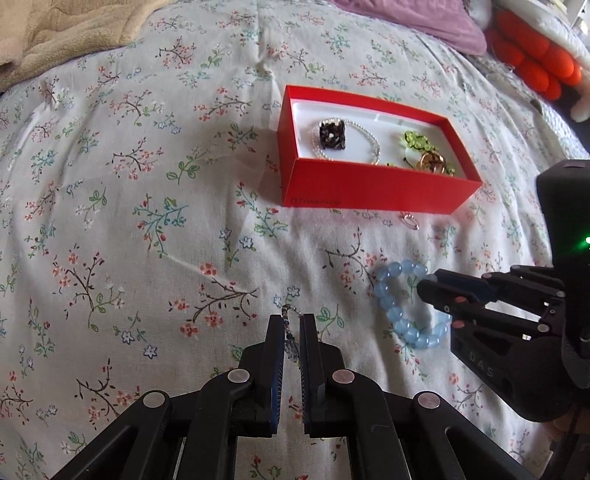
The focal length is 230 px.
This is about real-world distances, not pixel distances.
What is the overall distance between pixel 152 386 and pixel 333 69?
40.2 cm

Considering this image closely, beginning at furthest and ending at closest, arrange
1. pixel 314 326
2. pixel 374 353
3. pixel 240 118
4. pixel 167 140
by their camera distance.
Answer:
pixel 240 118 > pixel 167 140 > pixel 374 353 > pixel 314 326

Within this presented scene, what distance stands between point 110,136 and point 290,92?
191mm

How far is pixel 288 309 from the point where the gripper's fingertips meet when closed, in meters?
0.06

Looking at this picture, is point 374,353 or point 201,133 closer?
point 374,353

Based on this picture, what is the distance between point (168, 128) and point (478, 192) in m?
0.36

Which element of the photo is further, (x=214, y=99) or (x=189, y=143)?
(x=214, y=99)

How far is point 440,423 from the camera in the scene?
54 millimetres

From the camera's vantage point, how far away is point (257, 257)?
192mm

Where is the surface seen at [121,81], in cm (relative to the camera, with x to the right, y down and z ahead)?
(-23.8, -22.7, 26.0)

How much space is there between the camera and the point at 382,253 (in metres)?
0.22

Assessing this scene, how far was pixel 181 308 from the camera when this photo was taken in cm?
16.7

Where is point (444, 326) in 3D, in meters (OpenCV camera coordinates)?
(0.128, 0.067, 0.201)

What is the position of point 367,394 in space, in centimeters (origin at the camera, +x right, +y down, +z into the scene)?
(2.1, 4.2, 6.8)

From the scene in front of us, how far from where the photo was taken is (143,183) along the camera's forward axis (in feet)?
0.66

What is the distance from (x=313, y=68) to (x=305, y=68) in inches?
0.48

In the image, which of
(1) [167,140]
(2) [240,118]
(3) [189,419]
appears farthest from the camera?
(2) [240,118]

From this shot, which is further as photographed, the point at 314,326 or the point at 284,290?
the point at 284,290

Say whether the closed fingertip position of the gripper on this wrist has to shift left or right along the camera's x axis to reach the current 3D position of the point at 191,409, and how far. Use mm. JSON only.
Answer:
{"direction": "left", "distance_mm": 31}

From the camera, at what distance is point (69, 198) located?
0.613 ft

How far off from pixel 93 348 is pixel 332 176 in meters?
0.21

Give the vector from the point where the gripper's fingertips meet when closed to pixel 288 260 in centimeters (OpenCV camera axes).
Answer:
(-0.5, -2.6, 6.8)

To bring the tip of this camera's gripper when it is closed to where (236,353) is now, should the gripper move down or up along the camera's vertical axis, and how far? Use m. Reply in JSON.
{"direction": "down", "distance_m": 0.033}

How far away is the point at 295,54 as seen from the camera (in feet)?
0.99

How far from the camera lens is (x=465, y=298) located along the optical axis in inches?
5.95

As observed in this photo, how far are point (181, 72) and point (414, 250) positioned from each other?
346mm

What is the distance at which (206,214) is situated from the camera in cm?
19.8
